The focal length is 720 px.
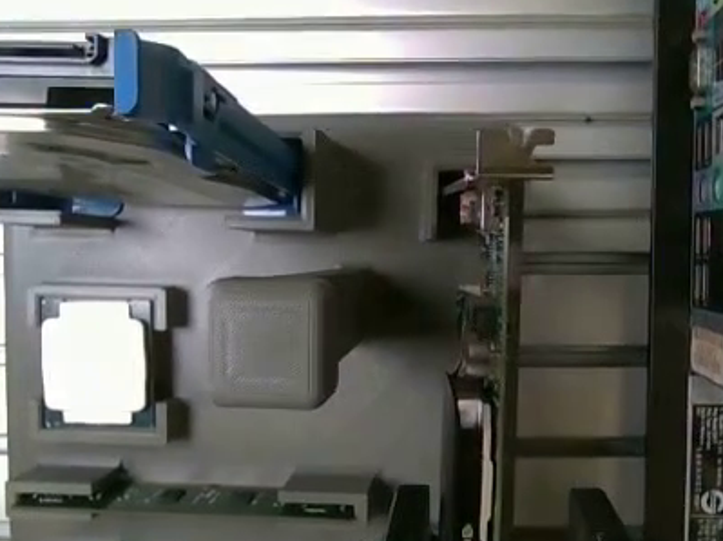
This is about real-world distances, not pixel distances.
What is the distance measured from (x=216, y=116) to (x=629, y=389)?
8.04 inches

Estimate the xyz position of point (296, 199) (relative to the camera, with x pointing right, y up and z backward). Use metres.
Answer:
(-0.023, 0.026, -0.269)

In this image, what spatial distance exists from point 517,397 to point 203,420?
13.4 centimetres

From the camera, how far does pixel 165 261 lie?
31.2 centimetres

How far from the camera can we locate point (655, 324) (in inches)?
10.71

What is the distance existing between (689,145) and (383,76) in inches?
5.02

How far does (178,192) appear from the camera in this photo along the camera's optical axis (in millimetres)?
260

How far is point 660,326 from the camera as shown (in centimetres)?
27.2

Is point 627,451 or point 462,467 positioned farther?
point 627,451

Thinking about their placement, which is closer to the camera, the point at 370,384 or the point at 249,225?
the point at 249,225

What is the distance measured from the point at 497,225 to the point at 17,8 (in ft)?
0.777

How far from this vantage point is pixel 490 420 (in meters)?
0.218

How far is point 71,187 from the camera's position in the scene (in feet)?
0.855

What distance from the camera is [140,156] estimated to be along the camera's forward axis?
0.186 m

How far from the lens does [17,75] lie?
15.7 cm

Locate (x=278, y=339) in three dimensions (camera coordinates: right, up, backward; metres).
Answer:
(-0.018, -0.015, -0.160)
